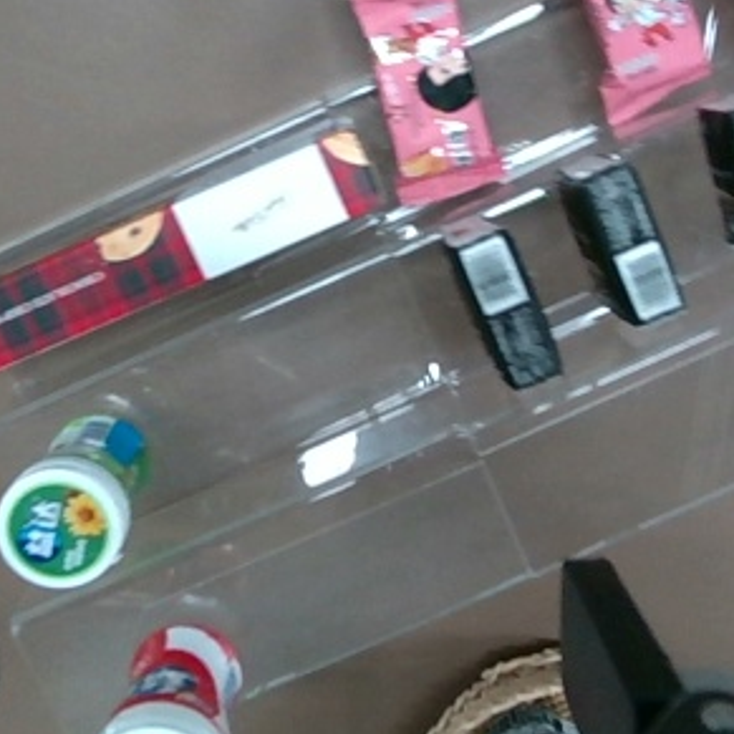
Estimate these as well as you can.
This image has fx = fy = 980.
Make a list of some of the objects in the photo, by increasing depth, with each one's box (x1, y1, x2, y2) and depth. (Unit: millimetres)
1. black small box: [560, 156, 686, 325], 427 mm
2. black small box: [444, 219, 562, 388], 431 mm

